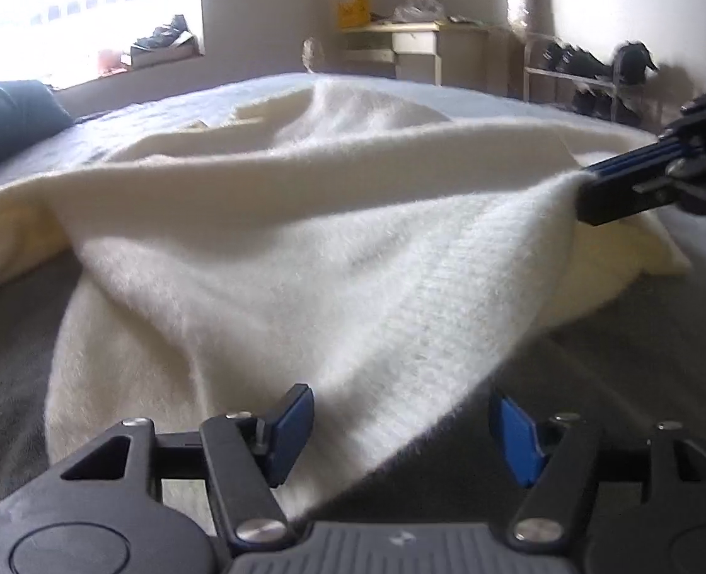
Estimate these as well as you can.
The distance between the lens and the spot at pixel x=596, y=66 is 51.1 inches.
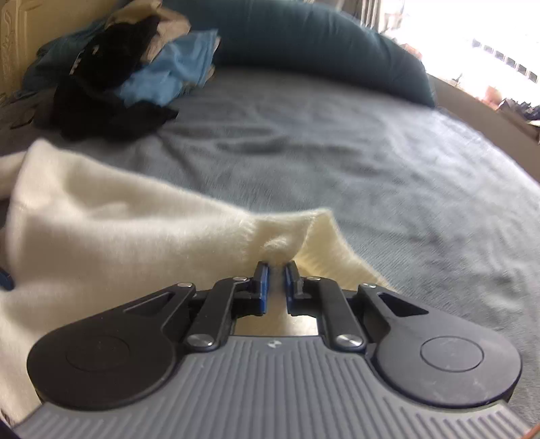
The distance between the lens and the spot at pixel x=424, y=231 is 10.4 inches.
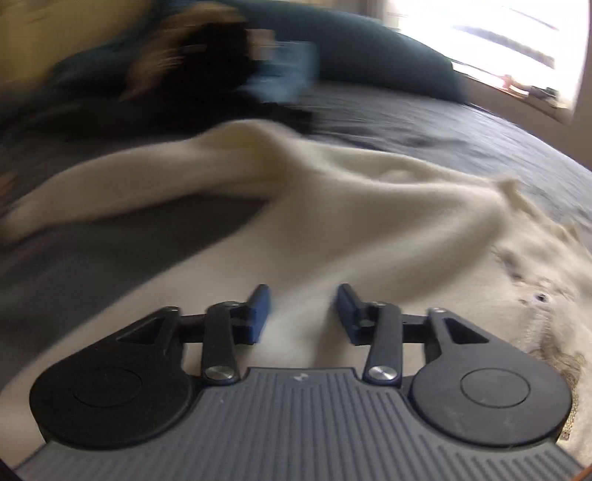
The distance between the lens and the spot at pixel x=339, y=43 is 27.0 inches.
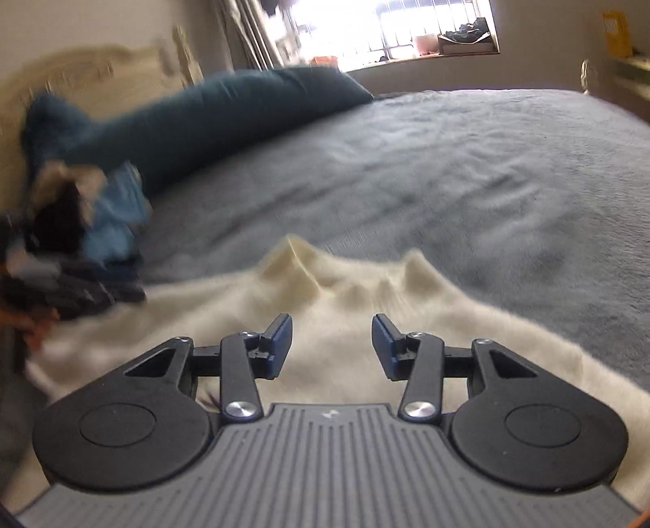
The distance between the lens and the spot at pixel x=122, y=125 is 25.1 inches.
